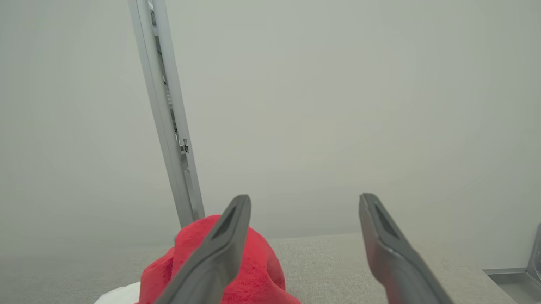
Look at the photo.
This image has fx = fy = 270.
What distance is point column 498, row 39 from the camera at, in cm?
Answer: 53.4 cm
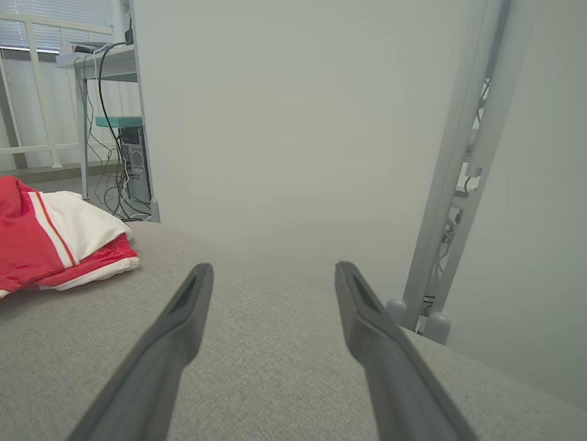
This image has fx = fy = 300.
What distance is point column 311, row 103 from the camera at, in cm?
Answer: 59.5 cm
